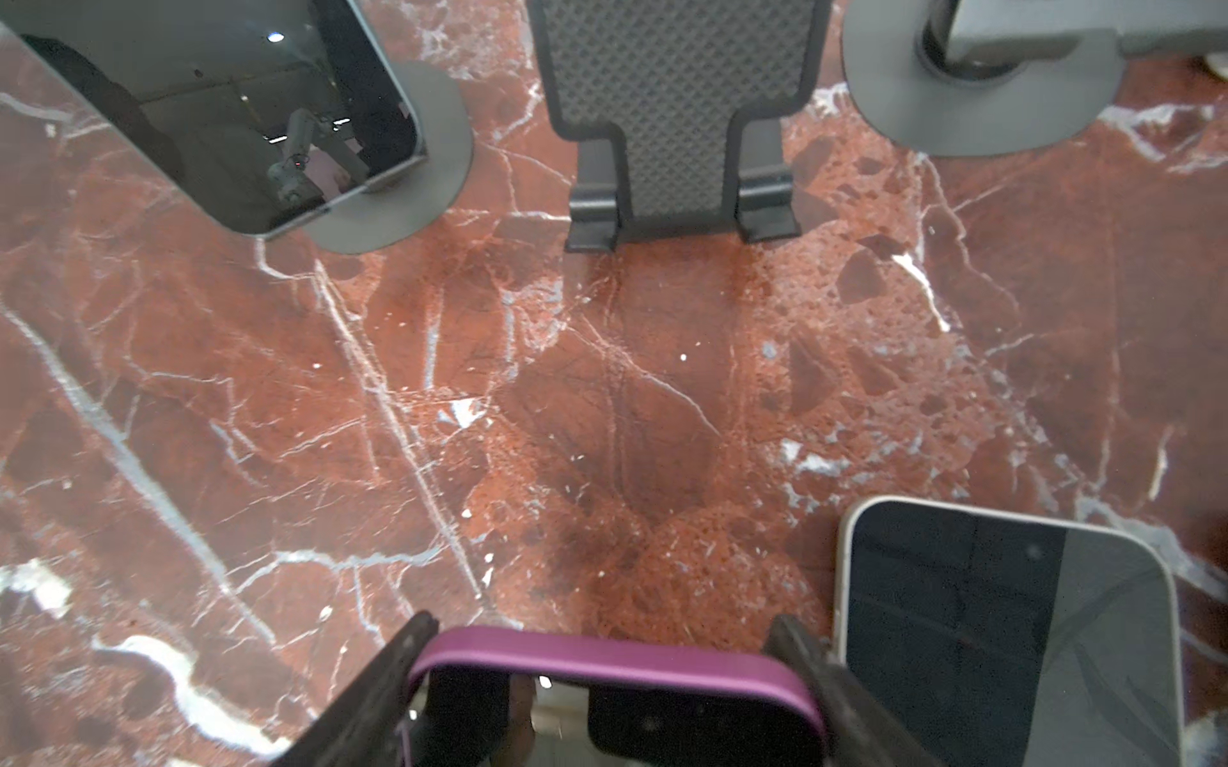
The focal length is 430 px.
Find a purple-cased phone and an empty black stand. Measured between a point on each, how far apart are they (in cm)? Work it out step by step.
Purple-cased phone: at (611, 657), depth ~ 6.7 cm
Empty black stand: at (670, 100), depth ~ 11.2 cm
Gap in the image plane ~ 11.0 cm
Depth gap = 11.2 - 6.7 = 4.5 cm
Total distance = sqrt(gap in the image plane**2 + depth gap**2) = sqrt(11.0**2 + 4.5**2) = 11.9 cm
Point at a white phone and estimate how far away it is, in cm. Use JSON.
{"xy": [996, 631], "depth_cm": 10.9}
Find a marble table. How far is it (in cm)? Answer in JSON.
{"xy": [598, 398], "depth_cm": 14.6}
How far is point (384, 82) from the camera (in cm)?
12.1
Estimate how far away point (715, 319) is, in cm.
14.5
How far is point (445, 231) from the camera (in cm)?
17.1
